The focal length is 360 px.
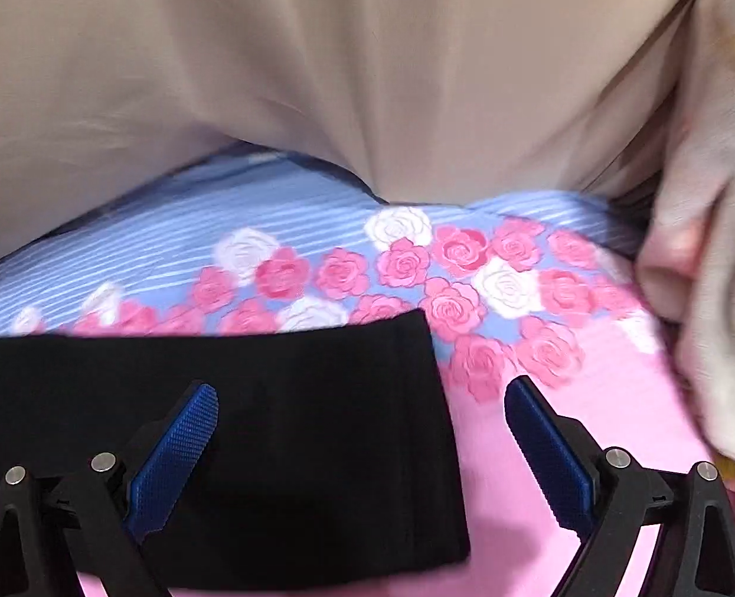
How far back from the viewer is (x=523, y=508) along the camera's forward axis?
0.131 metres

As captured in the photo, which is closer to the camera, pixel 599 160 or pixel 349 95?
pixel 349 95

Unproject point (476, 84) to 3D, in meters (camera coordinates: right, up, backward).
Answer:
(0.060, 0.117, -0.170)

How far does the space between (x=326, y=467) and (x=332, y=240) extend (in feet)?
0.435

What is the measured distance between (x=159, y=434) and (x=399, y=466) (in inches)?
3.73

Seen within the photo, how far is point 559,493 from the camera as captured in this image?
0.073 meters

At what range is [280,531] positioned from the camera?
120 millimetres

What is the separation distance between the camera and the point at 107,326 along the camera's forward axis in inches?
7.35

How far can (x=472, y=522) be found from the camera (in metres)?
0.130

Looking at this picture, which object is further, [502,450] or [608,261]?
[608,261]

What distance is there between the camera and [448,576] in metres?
0.116

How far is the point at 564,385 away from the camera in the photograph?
16.3 centimetres

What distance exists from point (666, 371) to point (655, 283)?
61 millimetres

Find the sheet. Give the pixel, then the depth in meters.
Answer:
(565,540), 0.119 meters

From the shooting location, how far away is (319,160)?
0.256 meters

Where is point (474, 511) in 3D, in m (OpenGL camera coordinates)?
(0.046, -0.092, -0.133)

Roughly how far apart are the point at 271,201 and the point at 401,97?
113 mm

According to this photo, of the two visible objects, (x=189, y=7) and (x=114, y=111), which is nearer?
(x=189, y=7)
